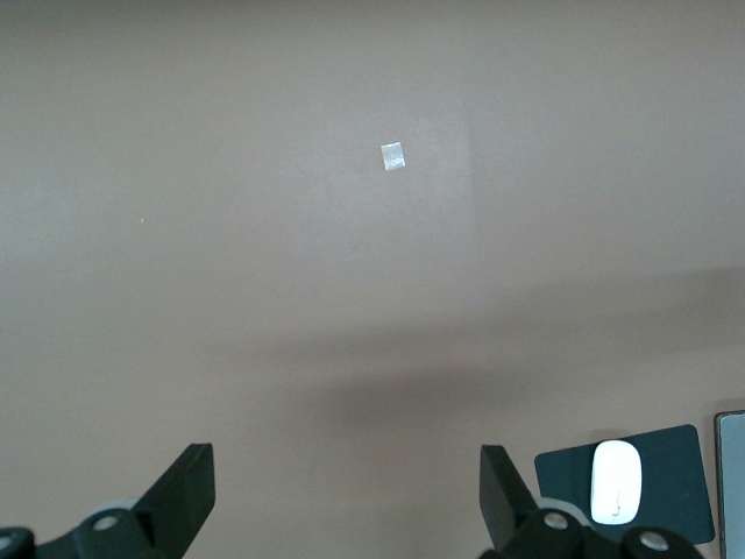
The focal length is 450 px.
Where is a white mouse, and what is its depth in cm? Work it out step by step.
Position in the image: (617, 462)
Endpoints: (615, 440), (615, 524)
Size in the image = 524 − 440 = 84 px
Real size ≈ 10.7 cm
Depth = focal length × real size ÷ size in the image = 450 × 10.7 ÷ 84 = 57.3 cm
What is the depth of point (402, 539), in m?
0.598
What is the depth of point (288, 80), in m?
0.539
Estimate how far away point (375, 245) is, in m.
0.557
